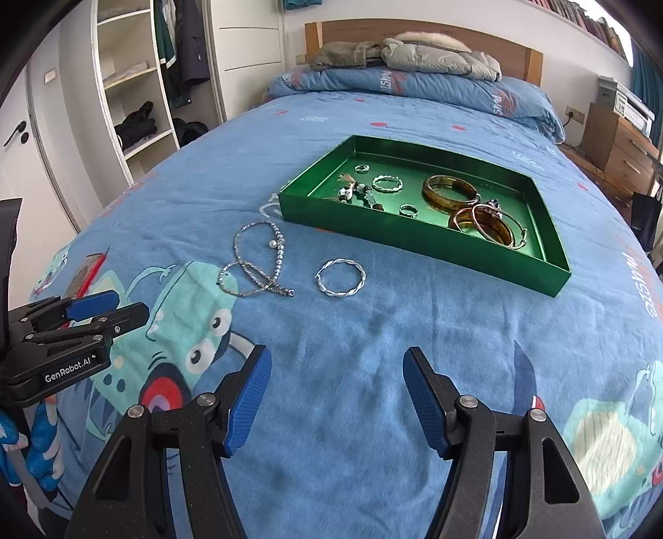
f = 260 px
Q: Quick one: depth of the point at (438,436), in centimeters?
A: 6.6 cm
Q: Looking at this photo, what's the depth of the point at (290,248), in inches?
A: 9.5 in
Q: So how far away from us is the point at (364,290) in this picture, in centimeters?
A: 20.4 cm
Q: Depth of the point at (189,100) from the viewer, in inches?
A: 40.3 in
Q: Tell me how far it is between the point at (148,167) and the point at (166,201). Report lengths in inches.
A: 51.3 in
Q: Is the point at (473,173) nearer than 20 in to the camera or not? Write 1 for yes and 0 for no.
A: 1
